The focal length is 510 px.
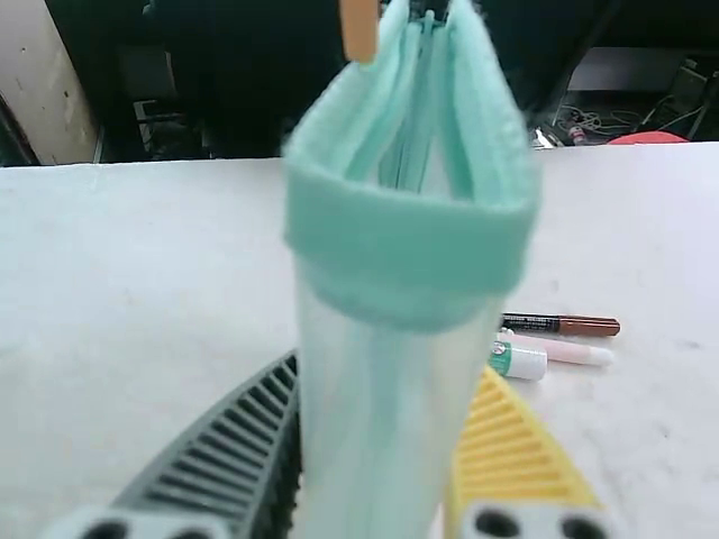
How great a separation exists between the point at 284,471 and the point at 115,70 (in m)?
1.547

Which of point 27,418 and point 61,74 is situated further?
point 61,74

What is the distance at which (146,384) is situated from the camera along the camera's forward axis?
0.290 m

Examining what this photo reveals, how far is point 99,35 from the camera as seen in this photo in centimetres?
131.9

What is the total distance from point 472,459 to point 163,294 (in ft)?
0.956

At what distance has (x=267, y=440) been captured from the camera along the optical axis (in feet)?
0.326

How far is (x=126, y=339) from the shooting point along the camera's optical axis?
315 mm

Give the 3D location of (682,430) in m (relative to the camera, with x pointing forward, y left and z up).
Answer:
(0.267, -0.170, -0.088)

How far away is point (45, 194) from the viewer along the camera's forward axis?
438mm

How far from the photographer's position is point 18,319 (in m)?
0.328

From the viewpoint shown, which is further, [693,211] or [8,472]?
[693,211]

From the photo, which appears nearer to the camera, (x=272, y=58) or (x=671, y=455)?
(x=671, y=455)

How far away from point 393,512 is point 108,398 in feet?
0.770

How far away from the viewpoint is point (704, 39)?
207.0cm

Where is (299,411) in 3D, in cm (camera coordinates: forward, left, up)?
(10.8, 1.3, -3.2)

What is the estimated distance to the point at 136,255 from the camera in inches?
14.83

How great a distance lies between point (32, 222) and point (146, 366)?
0.197m

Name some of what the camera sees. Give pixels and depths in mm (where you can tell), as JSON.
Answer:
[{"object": "brown pen", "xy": [558, 326], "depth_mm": 317}, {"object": "teal cap", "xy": [410, 249]}]
